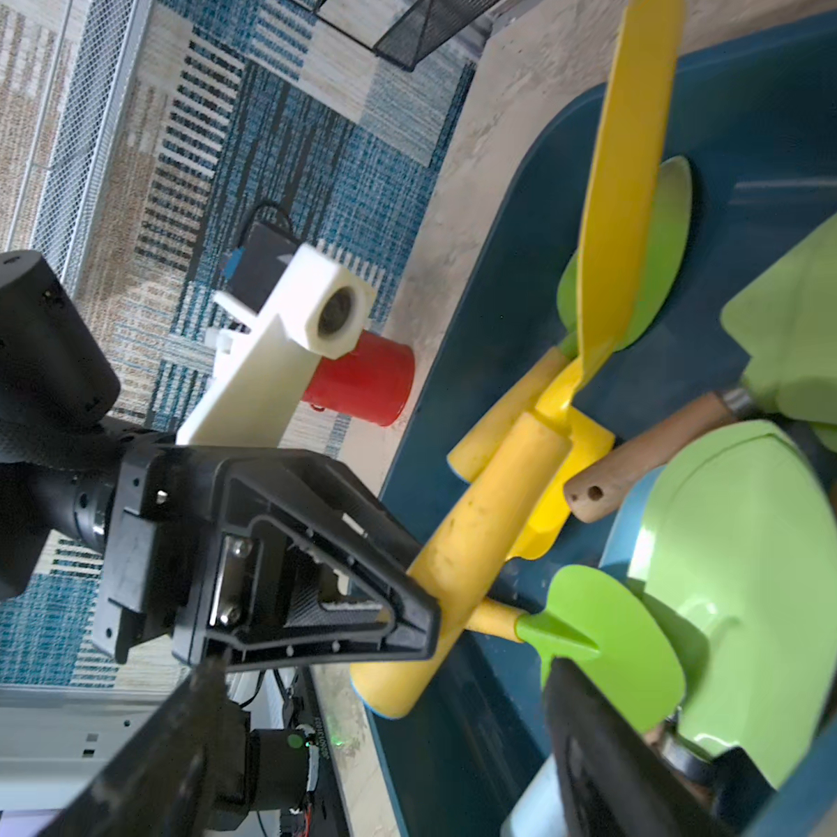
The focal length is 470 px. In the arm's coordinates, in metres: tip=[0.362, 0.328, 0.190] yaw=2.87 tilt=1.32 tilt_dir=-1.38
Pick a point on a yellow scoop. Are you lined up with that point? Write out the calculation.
Yellow scoop: pixel (461, 559)
Spot straight below the gripper: (763, 712)
Offset right in the image ≈ -0.022 m
Offset up in the image ≈ 0.035 m
Image right, in the arm's axes = (cos(yaw), sin(yaw)) = (cos(2.87), sin(2.87)) = (-0.963, 0.268)
Image up, in the arm's axes = (-sin(yaw), cos(yaw)) = (-0.268, -0.963)
Move = offset right × image right + offset up × image up = -0.022 × (-0.963, 0.268) + 0.035 × (-0.268, -0.963) = (0.012, -0.040) m
New position = tip + move = (0.362, 0.328) + (0.012, -0.040) = (0.374, 0.288) m
Distance to move = √(0.012² + (-0.040)²) = 0.042 m
Lined up (within 0.02 m)? 0.042 ≥ 0.02, so no
